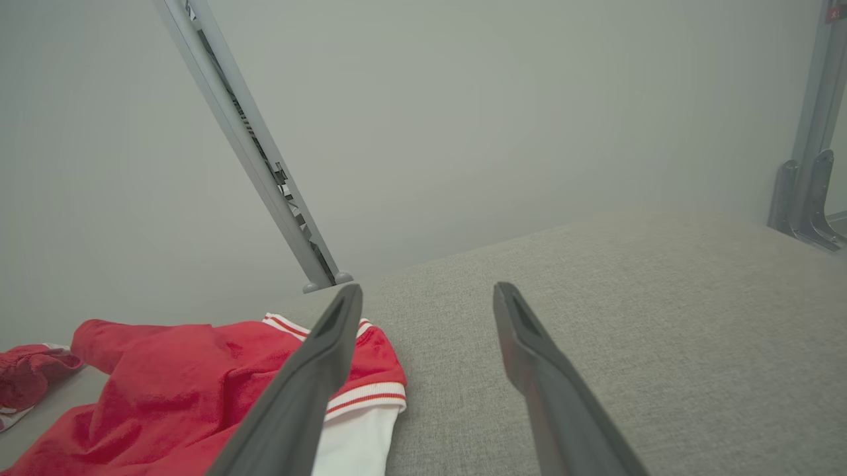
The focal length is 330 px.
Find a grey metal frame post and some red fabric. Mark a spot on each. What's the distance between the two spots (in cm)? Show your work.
Grey metal frame post: pixel (189, 20), depth ≈ 48.9 cm
Red fabric: pixel (192, 372), depth ≈ 23.3 cm
Offset across the image ≈ 47.4 cm
Depth offset = 48.9 − 23.3 = 25.6 cm
Total distance = √(offset across the image² + depth offset²) = √(47.4² + 25.6²) = 53.9 cm
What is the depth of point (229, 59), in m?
0.522
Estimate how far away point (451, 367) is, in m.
0.233
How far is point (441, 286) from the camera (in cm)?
33.9
